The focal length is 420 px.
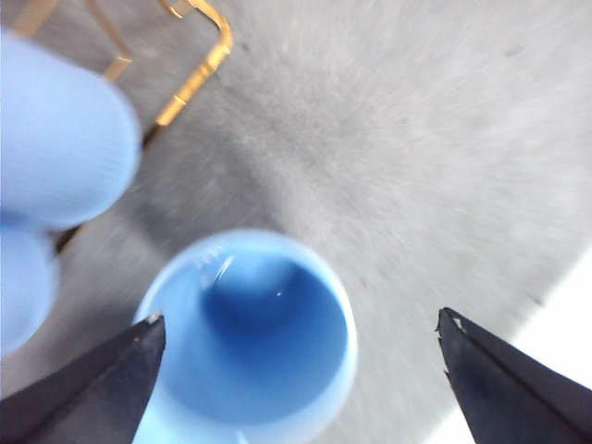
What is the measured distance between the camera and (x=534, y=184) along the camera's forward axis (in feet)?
0.89

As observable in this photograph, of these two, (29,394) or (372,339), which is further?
(372,339)

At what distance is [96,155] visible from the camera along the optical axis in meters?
0.19

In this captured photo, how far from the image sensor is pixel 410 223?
0.887 feet

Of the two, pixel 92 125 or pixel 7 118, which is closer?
pixel 7 118

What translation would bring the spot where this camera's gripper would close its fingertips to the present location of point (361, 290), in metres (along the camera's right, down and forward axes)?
(0.037, 0.015, 0.148)

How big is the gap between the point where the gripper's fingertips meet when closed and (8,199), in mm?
130

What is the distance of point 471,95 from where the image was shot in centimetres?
26.9

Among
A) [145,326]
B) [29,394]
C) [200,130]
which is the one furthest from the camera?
[200,130]

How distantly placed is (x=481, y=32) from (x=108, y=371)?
279 mm

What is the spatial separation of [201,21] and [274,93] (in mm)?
61

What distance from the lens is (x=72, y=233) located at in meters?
0.26

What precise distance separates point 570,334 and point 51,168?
311 mm

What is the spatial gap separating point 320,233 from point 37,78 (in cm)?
16.8

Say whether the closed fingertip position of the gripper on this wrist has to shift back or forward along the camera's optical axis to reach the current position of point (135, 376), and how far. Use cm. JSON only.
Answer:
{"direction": "back", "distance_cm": 1.9}

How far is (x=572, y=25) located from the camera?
26.9 cm

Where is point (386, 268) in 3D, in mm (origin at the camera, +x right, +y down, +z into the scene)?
(54, 30, 271)

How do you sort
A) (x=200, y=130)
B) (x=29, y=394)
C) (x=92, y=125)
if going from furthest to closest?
(x=200, y=130) > (x=92, y=125) > (x=29, y=394)

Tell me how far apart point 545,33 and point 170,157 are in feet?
0.82

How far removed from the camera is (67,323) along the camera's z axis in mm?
263

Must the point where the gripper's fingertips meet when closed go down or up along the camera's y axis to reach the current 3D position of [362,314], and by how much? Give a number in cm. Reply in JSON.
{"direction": "down", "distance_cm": 3.0}

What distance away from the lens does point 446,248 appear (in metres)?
0.27

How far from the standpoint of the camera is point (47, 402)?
0.08 m

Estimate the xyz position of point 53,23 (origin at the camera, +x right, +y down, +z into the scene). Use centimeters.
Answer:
(-15.2, -12.1, 25.5)

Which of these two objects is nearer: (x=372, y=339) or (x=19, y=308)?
(x=19, y=308)

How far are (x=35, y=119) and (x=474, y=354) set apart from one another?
16.0cm

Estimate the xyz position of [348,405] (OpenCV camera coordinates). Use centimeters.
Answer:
(2.9, 11.9, 27.3)
